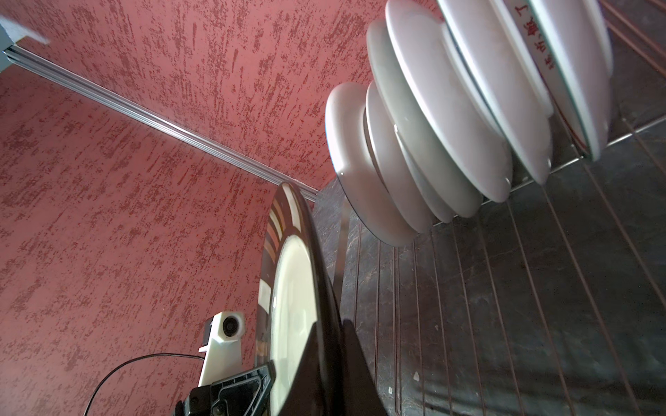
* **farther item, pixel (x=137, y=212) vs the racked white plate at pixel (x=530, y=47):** pixel (x=137, y=212)
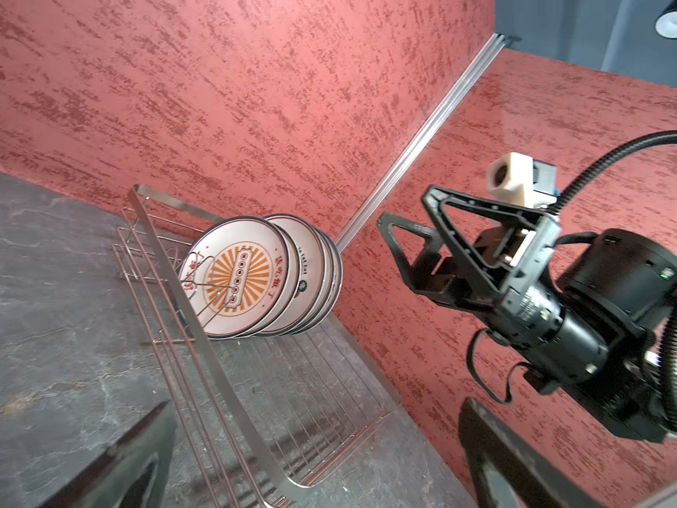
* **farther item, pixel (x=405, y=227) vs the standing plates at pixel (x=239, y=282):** standing plates at pixel (x=239, y=282)
